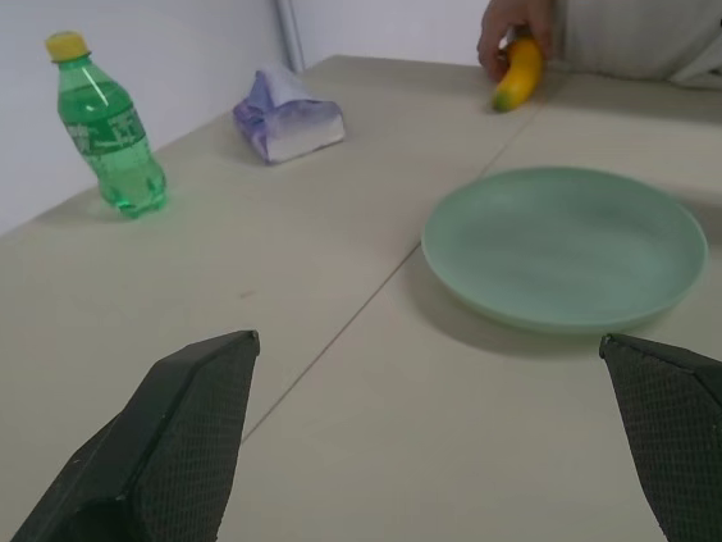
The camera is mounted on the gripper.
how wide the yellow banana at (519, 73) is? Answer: 4.6 centimetres wide.
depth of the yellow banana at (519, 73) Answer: 60.6 centimetres from the camera.
